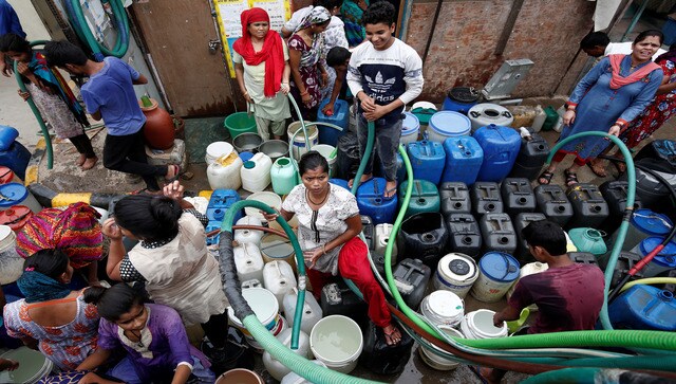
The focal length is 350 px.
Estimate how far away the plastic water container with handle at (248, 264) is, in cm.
341.0
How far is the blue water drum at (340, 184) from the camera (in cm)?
408.8
